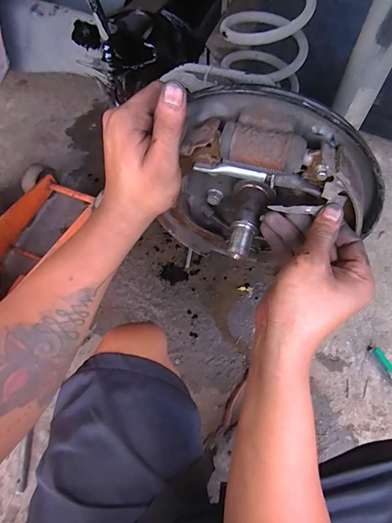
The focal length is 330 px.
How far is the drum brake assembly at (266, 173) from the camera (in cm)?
30.1
